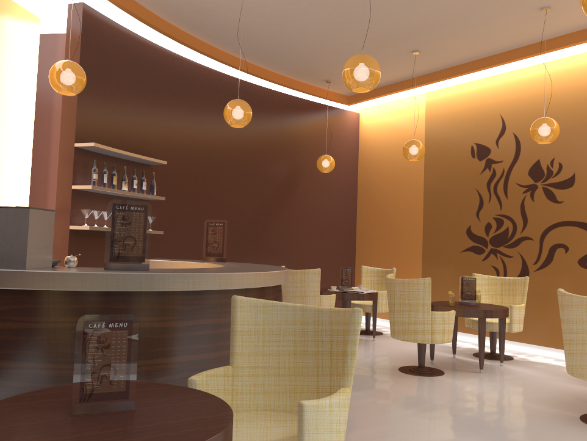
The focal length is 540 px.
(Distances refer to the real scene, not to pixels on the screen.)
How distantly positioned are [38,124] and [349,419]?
16.8 feet

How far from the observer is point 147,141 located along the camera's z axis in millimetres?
6766

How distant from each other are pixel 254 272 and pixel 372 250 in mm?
6282

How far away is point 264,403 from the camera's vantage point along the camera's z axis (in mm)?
2690

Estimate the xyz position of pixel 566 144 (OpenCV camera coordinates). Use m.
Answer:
(3.53, -0.98, 7.01)

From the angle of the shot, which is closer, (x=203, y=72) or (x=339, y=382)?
(x=339, y=382)

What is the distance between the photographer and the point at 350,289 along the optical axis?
7.79 m

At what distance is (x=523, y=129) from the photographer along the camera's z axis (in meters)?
7.48

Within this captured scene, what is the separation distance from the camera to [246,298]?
108 inches

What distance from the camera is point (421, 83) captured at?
839cm

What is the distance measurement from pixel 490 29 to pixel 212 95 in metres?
3.80

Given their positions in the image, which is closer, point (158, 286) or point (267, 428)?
point (267, 428)

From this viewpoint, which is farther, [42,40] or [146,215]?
[42,40]

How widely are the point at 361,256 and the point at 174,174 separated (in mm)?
4052

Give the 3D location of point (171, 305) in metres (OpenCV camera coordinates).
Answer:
(-0.70, 0.49, 3.11)

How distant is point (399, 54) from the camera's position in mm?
7508

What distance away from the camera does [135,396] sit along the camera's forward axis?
1916 mm

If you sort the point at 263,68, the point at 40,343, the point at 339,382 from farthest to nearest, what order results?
the point at 263,68 > the point at 40,343 > the point at 339,382

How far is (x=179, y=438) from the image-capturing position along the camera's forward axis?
64.9 inches

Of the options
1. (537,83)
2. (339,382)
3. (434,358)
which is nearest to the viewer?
(339,382)

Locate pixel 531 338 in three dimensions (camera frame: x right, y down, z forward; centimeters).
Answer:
(316, 157, 723)

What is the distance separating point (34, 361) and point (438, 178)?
693 cm

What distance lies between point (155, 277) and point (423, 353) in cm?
367
